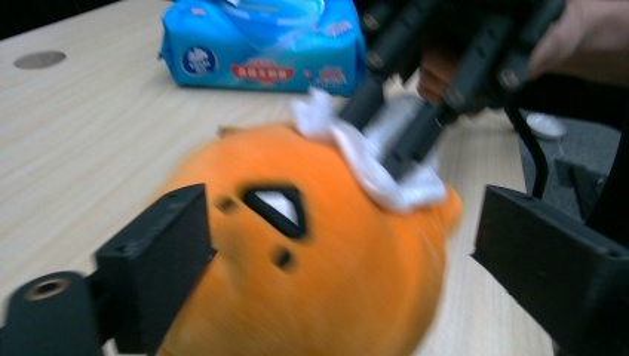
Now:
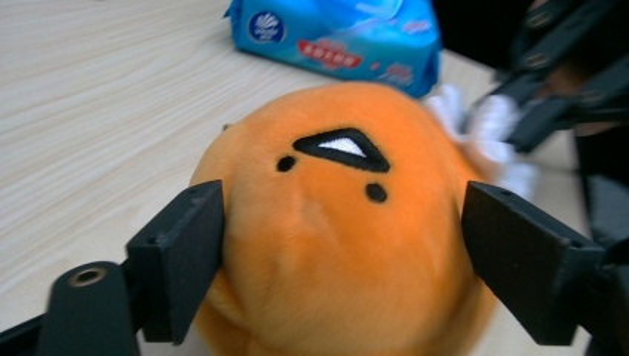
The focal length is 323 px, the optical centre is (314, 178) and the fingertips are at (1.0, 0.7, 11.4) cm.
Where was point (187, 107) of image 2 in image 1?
[135, 152]
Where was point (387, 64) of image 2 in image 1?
[318, 69]
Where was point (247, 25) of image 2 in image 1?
[180, 63]
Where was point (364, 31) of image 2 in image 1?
[289, 45]
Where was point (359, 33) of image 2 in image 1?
[285, 47]
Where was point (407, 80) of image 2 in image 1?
[340, 79]
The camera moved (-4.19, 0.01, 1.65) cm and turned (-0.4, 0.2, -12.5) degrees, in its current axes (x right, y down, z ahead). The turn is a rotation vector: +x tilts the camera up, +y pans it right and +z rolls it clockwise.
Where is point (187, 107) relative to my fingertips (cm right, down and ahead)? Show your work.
Match in image 1: (135, 152)
Lens distortion: small
Corrected for the turn = (135, 152) rotated by (0.4, -0.2, 12.5) degrees = (144, 111)
Disparity in x = 144 − 187 = -43 px
Pixels from centre = 144 − 314 = -170 px
Depth = (focal length × move right − pixels from centre × move ahead) ÷ disparity = (323 × (-4.19) − (-170) × 1.65) ÷ (-43) = (-1353.37 − (-280.5)) ÷ (-43) = -1072.87 ÷ (-43) = 25.0 cm
Right of the camera = (x − centre x) × depth ÷ focal length = (187 − 314) × 25.0 ÷ 323 = -9.8 cm
Down from the camera = (y − centre y) × depth ÷ focal length = (107 − 178) × 25.0 ÷ 323 = -5.5 cm
From the fingertips = (right, down, depth) − fingertips = (-9.8, -5.5, 25.0) − (1.0, 0.7, 11.4) = (-10.8, -6.2, 13.6) cm
Would closing now pinch that exact spot? no
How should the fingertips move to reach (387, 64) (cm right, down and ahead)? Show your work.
Match in image 1: (318, 69)
Lens distortion: small
Corrected for the turn = (318, 69) rotated by (0.4, -0.2, 12.5) degrees = (341, 70)
Disparity in x = 341 − 387 = -46 px
Pixels from centre = 341 − 314 = 27 px
Depth = (focal length × move right − pixels from centre × move ahead) ÷ disparity = (323 × (-4.19) − 27 × 1.65) ÷ (-46) = (-1353.37 − 44.55) ÷ (-46) = -1397.92 ÷ (-46) = 30.4 cm
Right of the camera = (x − centre x) × depth ÷ focal length = (387 − 314) × 30.4 ÷ 323 = 6.9 cm
Down from the camera = (y − centre y) × depth ÷ focal length = (64 − 178) × 30.4 ÷ 323 = -10.7 cm
From the fingertips = (right, down, depth) − fingertips = (6.9, -10.7, 30.4) − (1.0, 0.7, 11.4) = (5.9, -11.4, 19.0) cm
Would closing now pinch that exact spot? no
